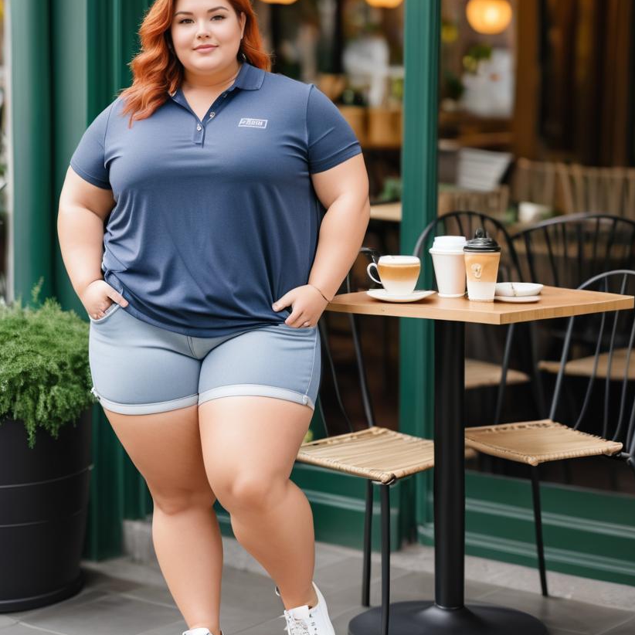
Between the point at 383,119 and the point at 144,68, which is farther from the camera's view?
the point at 383,119

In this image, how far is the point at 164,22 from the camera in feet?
9.00

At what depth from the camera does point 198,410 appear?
2768 mm

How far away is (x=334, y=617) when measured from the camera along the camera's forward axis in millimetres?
3347

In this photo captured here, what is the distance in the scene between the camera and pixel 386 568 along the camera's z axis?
291cm

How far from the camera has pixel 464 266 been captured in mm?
2947

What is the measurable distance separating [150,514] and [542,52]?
649 centimetres

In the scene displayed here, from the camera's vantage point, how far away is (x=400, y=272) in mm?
2891

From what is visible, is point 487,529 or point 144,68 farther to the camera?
point 487,529

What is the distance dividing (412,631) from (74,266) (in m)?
1.26

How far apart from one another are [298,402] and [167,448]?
330 mm

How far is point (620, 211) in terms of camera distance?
7700 mm

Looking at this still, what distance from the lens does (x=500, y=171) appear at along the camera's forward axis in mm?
7829

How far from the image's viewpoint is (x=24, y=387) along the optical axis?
3.36m

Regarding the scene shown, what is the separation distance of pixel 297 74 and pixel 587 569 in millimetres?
4587

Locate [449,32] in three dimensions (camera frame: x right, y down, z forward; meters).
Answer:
(1.00, -2.16, 9.08)

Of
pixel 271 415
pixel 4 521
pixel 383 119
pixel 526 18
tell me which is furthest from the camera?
pixel 526 18

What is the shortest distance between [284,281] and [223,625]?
109 cm

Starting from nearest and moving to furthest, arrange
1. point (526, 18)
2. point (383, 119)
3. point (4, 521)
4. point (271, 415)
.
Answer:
point (271, 415)
point (4, 521)
point (383, 119)
point (526, 18)

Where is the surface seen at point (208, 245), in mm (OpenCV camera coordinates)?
(-243, -161, 2677)

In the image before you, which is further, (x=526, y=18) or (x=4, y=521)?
(x=526, y=18)

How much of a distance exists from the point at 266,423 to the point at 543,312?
0.68 metres

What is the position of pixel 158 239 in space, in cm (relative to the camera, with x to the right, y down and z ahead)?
(-36, -18, 271)
